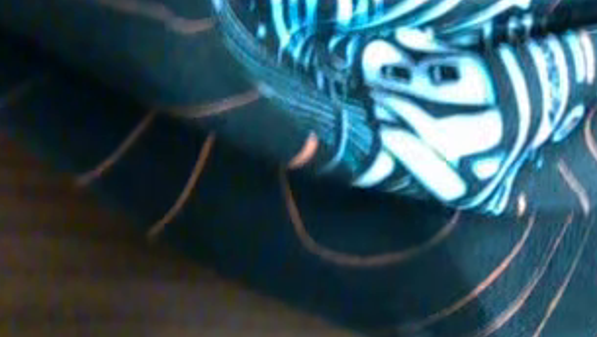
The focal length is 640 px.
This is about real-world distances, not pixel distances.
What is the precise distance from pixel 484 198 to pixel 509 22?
0.030 m

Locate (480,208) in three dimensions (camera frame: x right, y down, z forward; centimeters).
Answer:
(3.2, 0.7, 11.0)

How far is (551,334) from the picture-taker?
118 millimetres

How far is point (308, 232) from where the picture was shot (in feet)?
0.325

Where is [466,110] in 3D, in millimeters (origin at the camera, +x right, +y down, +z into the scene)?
(27, -9, 99)

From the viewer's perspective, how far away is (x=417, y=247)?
0.107 m

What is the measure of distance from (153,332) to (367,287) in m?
0.035

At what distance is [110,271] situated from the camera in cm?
10.1

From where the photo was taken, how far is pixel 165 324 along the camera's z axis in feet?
0.337

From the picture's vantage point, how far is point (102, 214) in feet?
0.334

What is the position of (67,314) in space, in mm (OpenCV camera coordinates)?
(-34, 22, 97)

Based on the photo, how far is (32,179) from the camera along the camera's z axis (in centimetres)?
9.9

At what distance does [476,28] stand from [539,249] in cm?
4.5

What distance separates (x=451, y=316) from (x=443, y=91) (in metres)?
0.040

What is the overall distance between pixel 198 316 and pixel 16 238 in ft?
0.098

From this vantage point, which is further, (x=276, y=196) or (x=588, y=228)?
(x=588, y=228)

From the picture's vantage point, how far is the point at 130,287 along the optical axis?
10.1 centimetres

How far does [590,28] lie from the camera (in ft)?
0.363

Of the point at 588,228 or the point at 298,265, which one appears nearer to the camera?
the point at 298,265

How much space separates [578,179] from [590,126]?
0.010m
